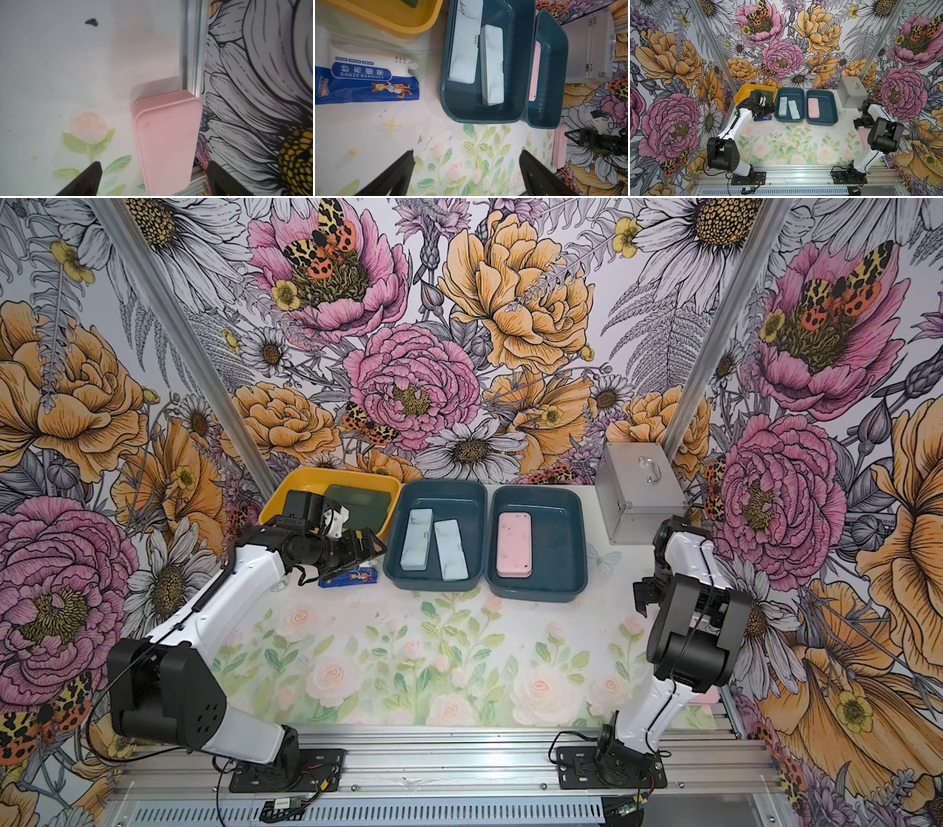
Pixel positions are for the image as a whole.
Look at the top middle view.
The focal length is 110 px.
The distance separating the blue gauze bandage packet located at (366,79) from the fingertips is 17.7 centimeters.
